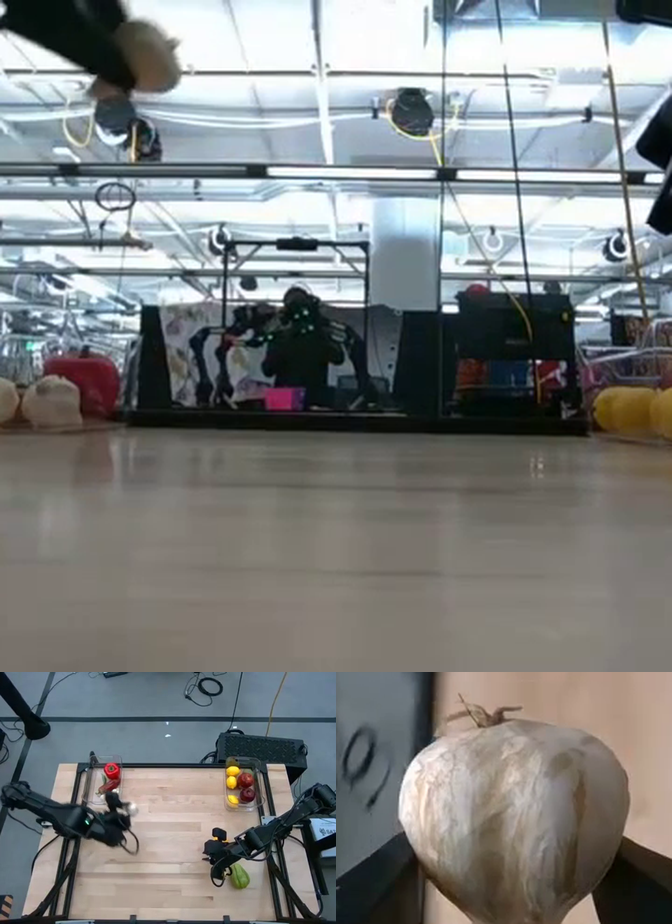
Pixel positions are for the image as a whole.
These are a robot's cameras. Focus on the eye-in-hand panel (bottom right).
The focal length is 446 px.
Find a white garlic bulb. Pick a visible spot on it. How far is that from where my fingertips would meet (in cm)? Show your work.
Where the fingertips would meet: pixel (502, 856), depth ≈ 11.0 cm
White garlic bulb: pixel (515, 824), depth ≈ 7.9 cm
Forward = object depth − fingertip depth = 7.9 − 11.0 = -3.1 cm
Right of the fingertips ≈ -0.1 cm
Down from the fingertips ≈ -1.1 cm
Distance = √(forward² + right² + down²) = √((-3.1)² + (-0.1)² + (-1.1)²) = 3.3 cm
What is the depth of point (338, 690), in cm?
270.6
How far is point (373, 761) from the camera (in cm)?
225.1
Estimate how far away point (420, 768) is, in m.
0.092
